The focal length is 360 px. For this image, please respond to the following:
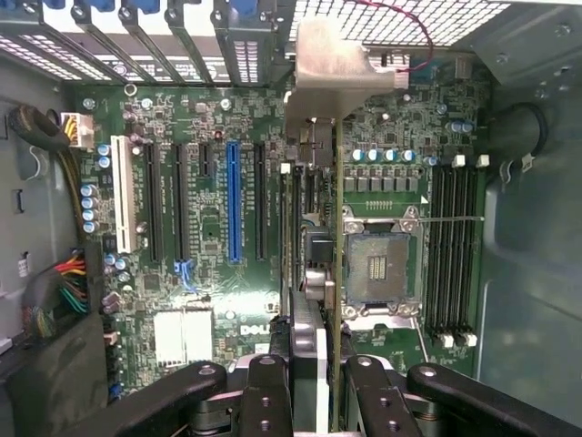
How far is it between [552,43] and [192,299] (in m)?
0.28

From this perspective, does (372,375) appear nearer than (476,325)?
Yes

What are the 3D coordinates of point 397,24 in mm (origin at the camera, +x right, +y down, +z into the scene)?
(62, -114, 204)

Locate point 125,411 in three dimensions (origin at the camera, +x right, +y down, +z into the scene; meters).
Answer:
(-0.037, 0.042, 0.079)

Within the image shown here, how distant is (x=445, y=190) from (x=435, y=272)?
69 millimetres

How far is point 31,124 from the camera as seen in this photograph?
0.670ft

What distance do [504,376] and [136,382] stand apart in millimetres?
294

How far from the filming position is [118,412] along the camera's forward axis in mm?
79

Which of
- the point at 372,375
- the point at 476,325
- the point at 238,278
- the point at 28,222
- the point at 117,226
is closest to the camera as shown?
the point at 372,375

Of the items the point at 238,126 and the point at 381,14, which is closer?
the point at 381,14

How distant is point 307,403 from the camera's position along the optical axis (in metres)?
0.11

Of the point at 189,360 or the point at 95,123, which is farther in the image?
the point at 189,360

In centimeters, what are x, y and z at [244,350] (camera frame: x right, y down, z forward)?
(-3.8, 10.5, 29.6)

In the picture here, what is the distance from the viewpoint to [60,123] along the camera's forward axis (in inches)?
10.04

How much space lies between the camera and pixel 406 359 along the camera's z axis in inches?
12.17

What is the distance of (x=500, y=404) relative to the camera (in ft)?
0.27

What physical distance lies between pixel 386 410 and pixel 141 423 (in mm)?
54

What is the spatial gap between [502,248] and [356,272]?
11.5 cm

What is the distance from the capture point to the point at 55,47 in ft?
0.61

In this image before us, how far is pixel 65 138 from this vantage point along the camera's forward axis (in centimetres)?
22.5

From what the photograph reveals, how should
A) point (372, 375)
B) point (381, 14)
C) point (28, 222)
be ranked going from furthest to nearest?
point (28, 222), point (381, 14), point (372, 375)

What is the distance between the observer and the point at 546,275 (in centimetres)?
23.4

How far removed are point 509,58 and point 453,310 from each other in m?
0.20
